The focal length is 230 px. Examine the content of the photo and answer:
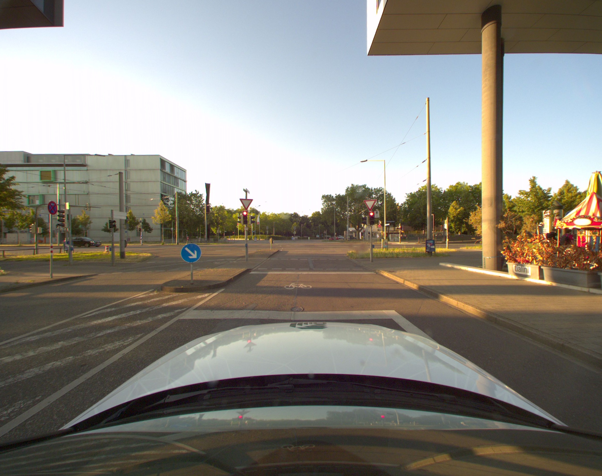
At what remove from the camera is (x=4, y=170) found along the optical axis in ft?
75.0

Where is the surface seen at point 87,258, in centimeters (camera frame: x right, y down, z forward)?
(-1704, 166, 1765)

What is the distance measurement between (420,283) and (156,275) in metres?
10.6

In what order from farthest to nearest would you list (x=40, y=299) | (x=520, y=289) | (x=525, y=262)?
(x=525, y=262)
(x=40, y=299)
(x=520, y=289)

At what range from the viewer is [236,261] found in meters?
14.6

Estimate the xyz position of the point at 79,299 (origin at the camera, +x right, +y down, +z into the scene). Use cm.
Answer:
(-604, 167, 603)

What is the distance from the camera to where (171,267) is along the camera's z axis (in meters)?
12.8

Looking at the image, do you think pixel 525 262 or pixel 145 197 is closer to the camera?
pixel 525 262

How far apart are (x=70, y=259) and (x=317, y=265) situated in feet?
60.5

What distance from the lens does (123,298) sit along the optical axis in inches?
238

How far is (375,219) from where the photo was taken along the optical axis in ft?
214

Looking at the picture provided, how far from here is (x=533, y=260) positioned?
6.88 meters

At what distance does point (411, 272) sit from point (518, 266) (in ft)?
10.5

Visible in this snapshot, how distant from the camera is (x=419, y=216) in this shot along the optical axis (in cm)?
5884

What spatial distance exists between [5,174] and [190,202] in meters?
46.5

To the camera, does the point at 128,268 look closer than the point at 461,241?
Yes

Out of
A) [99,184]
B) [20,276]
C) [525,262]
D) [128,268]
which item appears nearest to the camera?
[525,262]

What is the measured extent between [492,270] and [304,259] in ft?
32.7

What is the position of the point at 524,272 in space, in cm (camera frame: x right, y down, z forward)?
(694, 112, 712)

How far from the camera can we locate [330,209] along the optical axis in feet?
216

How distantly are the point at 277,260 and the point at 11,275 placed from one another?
12.6 m

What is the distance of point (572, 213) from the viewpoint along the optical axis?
7547mm

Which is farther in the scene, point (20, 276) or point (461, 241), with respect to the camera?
point (461, 241)
